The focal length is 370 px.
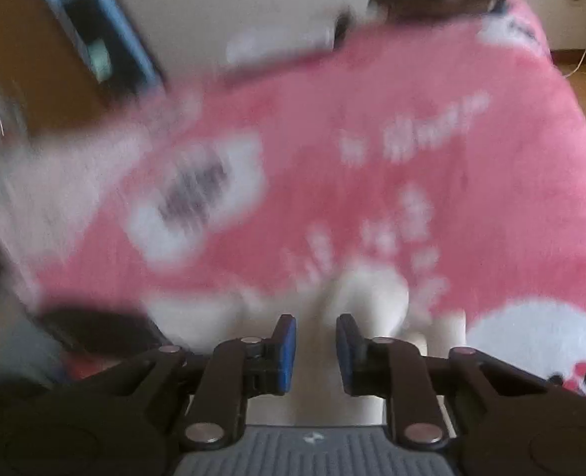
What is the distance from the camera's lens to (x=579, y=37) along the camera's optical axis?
3.605 ft

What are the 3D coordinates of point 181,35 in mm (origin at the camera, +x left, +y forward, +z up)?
(615, 1738, 1092)

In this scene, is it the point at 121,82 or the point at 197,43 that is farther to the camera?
the point at 121,82

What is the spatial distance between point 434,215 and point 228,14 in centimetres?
174.8

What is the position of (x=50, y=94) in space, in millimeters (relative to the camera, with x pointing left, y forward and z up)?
(1613, 1937, 930)

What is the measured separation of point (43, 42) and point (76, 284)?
7.981ft

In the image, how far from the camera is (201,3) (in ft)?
5.130

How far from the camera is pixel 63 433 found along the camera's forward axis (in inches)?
1.98

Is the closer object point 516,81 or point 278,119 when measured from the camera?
point 516,81

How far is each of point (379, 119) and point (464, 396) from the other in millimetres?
390

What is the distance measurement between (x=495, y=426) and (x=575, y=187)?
271mm

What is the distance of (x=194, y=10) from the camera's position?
160.0 centimetres

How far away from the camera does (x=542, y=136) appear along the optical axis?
11.06 inches

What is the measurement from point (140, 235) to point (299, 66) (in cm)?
44.7

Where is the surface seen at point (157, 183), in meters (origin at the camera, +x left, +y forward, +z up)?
(0.215, 0.560, 0.086)

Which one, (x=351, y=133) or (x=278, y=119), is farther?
(x=278, y=119)

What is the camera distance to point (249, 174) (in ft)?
1.507

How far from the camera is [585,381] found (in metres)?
0.148

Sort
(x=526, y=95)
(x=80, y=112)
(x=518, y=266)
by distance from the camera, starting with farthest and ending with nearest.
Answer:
(x=80, y=112), (x=526, y=95), (x=518, y=266)

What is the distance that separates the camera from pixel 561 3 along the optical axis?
3.372 feet

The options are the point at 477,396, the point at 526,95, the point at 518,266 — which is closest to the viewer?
the point at 477,396

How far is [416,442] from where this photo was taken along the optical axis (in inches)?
2.07

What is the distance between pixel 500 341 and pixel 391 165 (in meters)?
0.205
